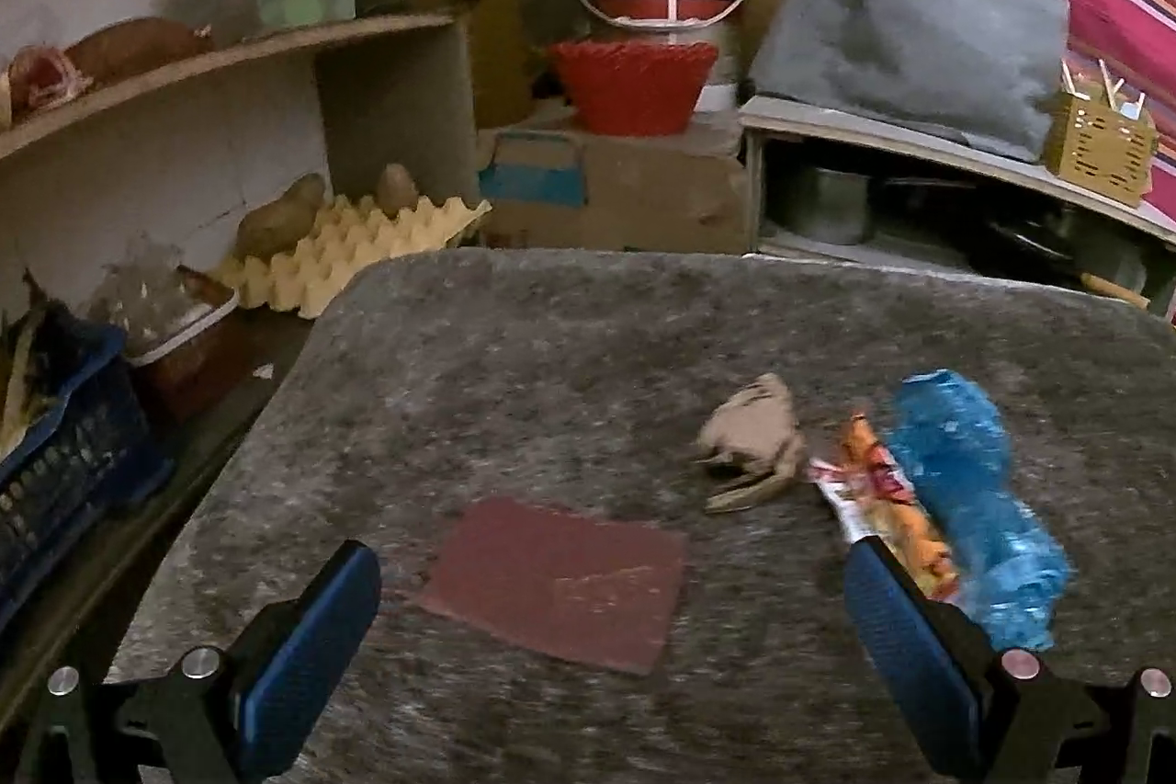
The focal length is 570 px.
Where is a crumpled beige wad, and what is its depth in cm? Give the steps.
Location: (747, 435)
Edges: (731, 395), (763, 501)
Size in the image = √((763 − 731)² + (501 − 395)²) = 111 px
Real size ≈ 4.5 cm
Distance = focal length × real size ÷ size in the image = 570 × 4.5 ÷ 111 = 23.1 cm
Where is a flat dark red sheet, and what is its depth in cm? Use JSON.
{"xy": [558, 591], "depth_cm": 19.0}
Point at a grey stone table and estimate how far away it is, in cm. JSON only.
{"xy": [608, 766], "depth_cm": 14.3}
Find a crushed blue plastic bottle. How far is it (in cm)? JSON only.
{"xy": [976, 499], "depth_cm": 16.0}
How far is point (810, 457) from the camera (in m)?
0.25
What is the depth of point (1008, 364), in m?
0.30
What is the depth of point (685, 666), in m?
0.17
